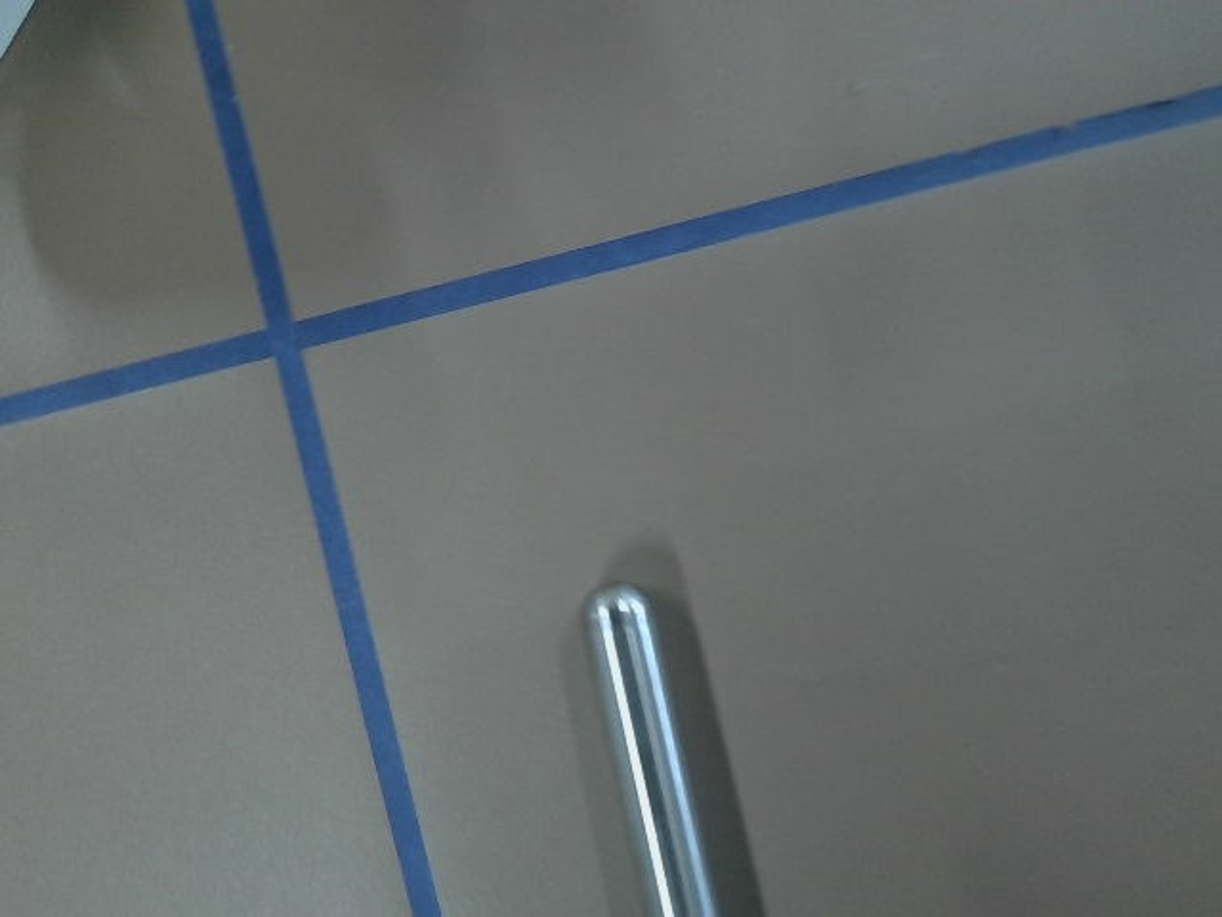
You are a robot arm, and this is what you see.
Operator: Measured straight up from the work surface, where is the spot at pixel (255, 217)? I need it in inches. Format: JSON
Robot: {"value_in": 0.0}
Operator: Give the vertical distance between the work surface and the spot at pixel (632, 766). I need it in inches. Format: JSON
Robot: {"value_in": 0.7}
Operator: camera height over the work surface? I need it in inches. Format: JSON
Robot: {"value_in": 11.6}
